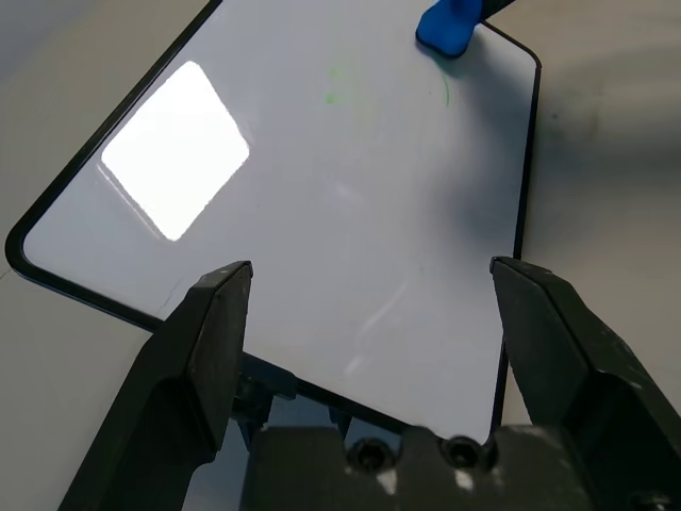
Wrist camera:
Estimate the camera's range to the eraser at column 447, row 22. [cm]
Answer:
That's 26.9 cm.
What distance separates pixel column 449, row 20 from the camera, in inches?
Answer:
Somewhere near 10.6 in.
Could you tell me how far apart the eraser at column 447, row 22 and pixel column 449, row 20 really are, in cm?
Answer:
Somewhere around 0.2 cm.
